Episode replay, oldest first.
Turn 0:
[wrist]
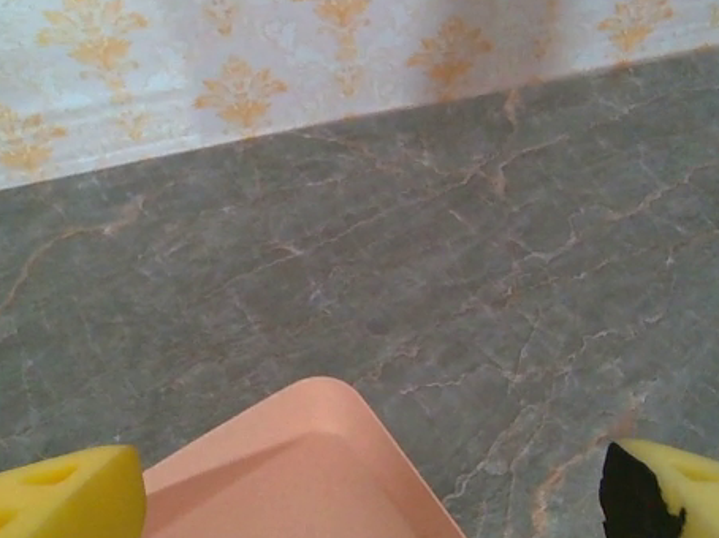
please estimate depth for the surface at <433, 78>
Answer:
Around 430 millimeters.
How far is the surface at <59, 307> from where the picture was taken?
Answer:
Around 352 millimeters.
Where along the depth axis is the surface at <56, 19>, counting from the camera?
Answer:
Around 333 millimeters.
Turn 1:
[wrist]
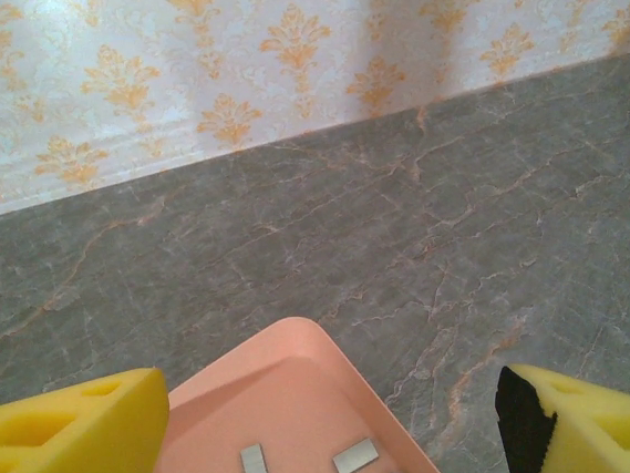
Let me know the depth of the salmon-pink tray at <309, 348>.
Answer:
Around 286 millimeters.
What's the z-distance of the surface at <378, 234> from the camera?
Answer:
Around 354 millimeters.
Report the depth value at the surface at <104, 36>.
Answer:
Around 314 millimeters.
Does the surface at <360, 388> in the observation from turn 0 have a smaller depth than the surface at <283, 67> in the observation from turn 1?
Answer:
Yes.
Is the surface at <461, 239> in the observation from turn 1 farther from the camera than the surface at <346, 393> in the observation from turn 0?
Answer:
Yes.
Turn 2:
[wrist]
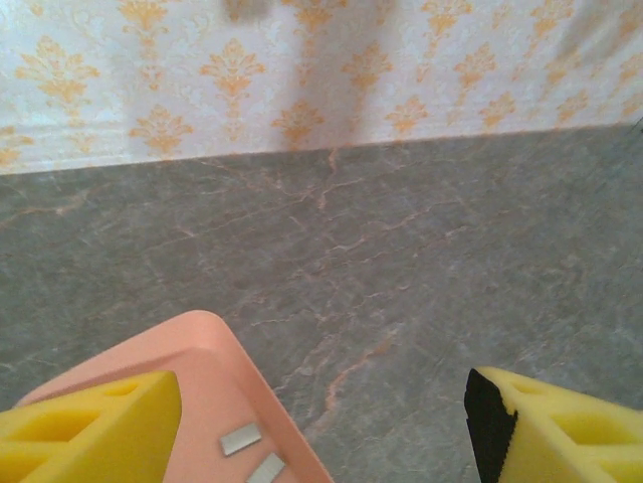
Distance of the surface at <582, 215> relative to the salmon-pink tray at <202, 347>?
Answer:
Around 464 millimeters.
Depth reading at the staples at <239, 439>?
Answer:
Around 258 millimeters.
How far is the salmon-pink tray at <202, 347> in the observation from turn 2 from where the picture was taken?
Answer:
Around 294 millimeters.
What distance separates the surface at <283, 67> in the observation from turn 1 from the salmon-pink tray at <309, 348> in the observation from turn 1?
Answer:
Around 238 millimeters.
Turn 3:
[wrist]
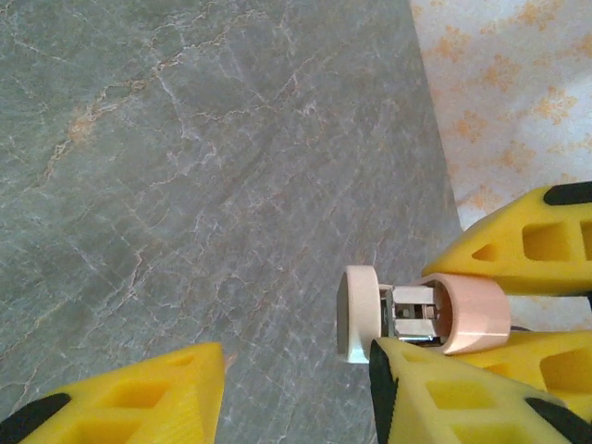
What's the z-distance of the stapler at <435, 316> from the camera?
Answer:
Around 100 millimeters.
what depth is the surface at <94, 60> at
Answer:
Around 196 millimeters.
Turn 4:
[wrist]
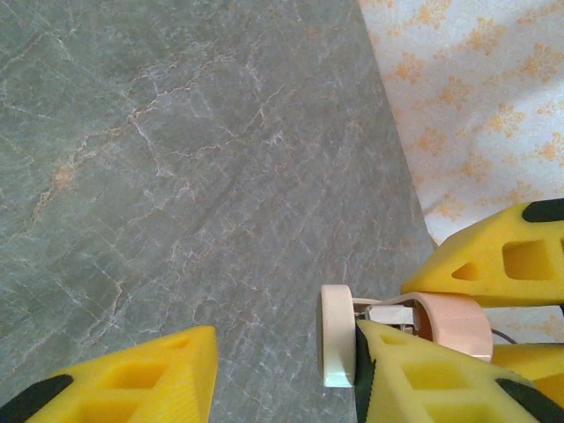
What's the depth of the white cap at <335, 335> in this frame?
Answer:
Around 89 millimeters.
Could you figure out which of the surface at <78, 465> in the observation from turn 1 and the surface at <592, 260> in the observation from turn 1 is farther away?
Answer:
The surface at <592, 260> in the observation from turn 1.
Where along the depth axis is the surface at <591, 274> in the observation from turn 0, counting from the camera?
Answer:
Around 354 millimeters.
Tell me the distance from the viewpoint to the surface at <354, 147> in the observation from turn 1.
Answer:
Around 415 millimeters.
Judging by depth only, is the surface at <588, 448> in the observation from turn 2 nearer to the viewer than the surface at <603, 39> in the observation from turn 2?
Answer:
Yes.
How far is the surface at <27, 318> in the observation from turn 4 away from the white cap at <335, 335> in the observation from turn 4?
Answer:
Around 170 millimeters.
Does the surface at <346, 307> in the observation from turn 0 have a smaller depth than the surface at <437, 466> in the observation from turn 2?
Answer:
No.
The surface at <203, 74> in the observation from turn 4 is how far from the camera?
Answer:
Around 294 millimeters.
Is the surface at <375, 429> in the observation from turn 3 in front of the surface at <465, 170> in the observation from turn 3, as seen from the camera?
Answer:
Yes.
